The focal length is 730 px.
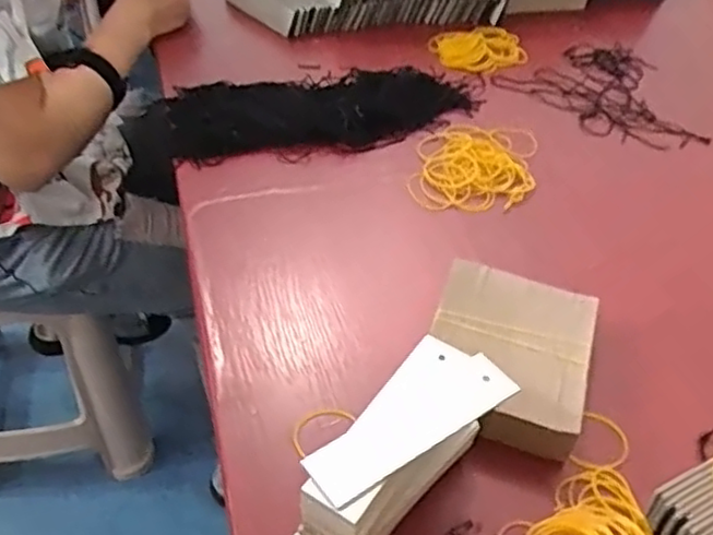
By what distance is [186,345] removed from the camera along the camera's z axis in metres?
1.348

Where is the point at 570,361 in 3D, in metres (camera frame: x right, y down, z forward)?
(0.140, 0.062, 0.492)

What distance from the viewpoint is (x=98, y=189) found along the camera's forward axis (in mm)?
918

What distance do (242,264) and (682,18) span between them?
0.758 metres

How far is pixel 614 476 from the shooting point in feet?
1.530

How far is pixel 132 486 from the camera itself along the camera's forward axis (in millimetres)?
1256

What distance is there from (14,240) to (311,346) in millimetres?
528

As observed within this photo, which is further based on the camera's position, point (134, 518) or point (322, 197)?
point (134, 518)

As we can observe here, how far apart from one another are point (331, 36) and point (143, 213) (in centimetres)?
32.8

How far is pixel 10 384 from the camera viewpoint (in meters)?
1.447

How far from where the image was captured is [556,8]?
0.934 m

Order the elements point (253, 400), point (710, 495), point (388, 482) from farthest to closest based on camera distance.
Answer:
point (253, 400) > point (710, 495) > point (388, 482)

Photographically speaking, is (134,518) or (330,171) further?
(134,518)

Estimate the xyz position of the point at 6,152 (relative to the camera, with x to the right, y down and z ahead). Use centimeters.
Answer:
(-36.1, -11.9, 73.6)

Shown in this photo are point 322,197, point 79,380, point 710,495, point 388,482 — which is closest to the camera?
point 388,482

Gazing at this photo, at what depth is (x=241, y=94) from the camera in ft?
2.461

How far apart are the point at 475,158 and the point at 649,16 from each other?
1.688ft

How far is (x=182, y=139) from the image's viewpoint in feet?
2.357

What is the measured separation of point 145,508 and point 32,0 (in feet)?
2.778

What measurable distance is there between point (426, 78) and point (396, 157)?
11.7 centimetres

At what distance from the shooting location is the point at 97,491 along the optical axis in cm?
123.9

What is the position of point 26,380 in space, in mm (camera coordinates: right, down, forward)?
(-660, 226, 1430)

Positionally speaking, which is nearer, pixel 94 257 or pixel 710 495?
pixel 710 495
